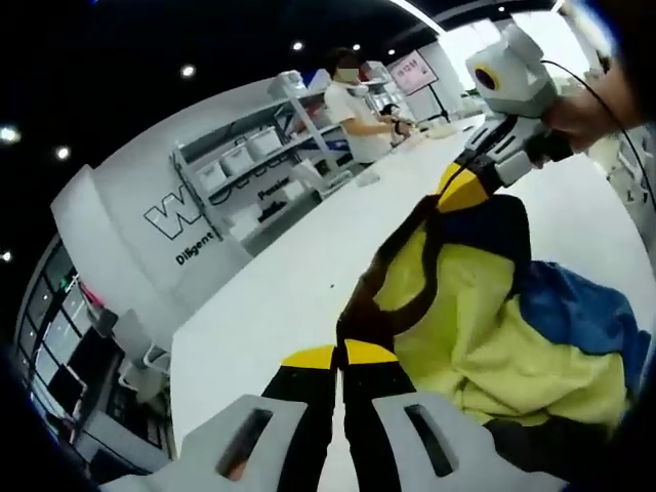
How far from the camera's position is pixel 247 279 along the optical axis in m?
0.747

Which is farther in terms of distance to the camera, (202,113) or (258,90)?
(258,90)

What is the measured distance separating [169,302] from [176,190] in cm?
126.2

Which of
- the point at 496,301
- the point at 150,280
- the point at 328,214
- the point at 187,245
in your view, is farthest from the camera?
the point at 187,245

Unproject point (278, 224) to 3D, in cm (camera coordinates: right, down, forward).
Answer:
(-62.1, -23.4, 242.9)

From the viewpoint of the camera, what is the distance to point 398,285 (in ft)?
0.523

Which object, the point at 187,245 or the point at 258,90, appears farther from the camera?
the point at 258,90

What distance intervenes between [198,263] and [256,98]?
2.445m

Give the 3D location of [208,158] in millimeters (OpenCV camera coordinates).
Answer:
(-1510, -1060, 2182)

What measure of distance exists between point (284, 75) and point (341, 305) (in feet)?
9.943

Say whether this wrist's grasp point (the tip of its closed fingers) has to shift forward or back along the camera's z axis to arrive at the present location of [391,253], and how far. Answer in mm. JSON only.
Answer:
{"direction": "forward", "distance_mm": 42}

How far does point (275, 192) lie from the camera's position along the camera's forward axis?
2.739m

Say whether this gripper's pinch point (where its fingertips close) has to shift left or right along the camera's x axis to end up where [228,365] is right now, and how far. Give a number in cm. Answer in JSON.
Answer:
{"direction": "left", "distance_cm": 21.4}

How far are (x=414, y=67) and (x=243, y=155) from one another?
192.8 cm

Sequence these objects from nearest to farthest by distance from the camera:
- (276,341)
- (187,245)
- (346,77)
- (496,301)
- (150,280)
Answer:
(496,301), (276,341), (346,77), (150,280), (187,245)

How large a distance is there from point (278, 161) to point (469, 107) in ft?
9.677

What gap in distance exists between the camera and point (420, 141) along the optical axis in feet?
4.204

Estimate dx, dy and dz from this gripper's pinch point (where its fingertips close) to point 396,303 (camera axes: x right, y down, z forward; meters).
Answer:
(0.049, -0.007, 0.028)

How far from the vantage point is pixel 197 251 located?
211.5cm

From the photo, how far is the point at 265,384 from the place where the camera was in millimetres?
278

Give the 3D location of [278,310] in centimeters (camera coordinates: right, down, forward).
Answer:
(-12.0, 14.3, 45.5)

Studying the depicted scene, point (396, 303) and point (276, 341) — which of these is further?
point (276, 341)

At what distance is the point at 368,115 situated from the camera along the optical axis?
1330mm

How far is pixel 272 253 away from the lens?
2.763 ft

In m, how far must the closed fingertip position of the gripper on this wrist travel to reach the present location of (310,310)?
0.285

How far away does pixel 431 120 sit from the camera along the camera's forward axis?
5.312ft

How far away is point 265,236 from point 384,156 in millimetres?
1550
